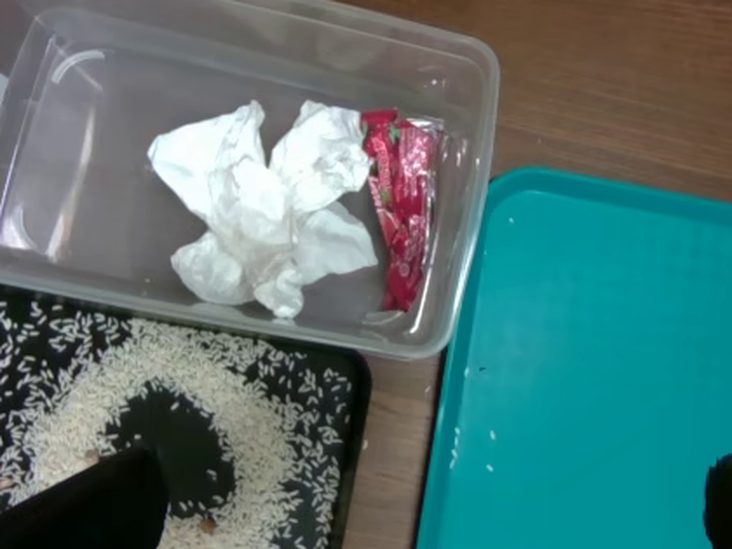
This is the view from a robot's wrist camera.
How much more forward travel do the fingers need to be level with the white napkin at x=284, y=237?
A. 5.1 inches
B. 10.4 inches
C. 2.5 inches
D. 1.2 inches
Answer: B. 10.4 inches
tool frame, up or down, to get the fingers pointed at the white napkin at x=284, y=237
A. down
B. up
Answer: A. down
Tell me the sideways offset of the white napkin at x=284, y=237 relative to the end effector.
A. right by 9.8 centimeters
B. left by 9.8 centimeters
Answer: B. left by 9.8 centimeters
